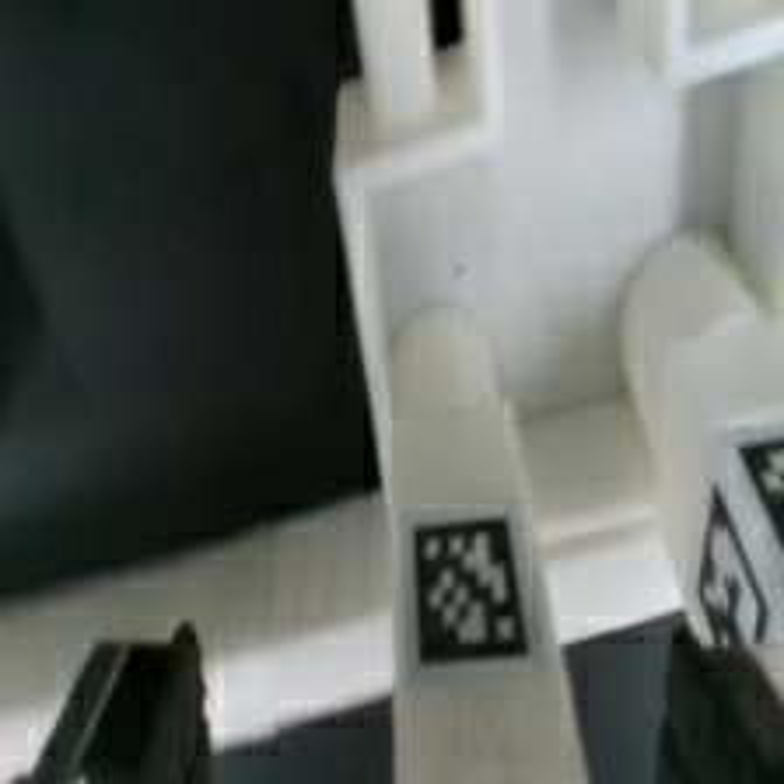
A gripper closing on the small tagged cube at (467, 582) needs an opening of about 2.4 centimetres.
